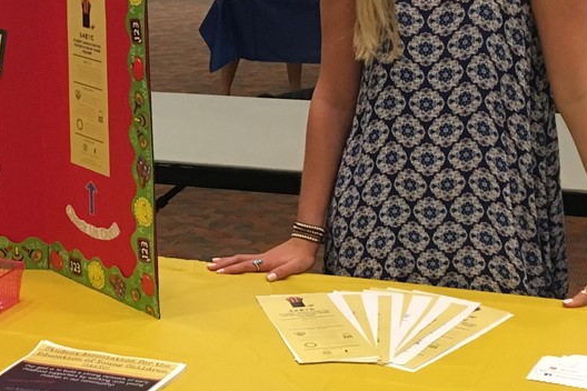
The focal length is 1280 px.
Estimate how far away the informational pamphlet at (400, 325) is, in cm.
165.0
